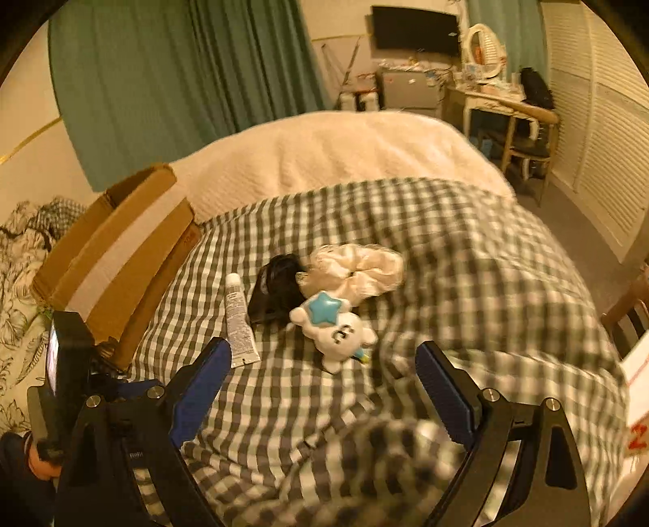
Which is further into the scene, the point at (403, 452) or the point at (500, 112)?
point at (500, 112)
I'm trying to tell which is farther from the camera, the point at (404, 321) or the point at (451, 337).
point at (404, 321)
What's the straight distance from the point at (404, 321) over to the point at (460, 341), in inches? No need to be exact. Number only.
2
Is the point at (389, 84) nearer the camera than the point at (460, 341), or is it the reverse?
point at (460, 341)
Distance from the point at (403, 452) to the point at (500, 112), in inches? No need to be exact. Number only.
83
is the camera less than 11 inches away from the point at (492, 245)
yep
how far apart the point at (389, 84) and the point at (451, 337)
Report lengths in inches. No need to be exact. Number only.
72
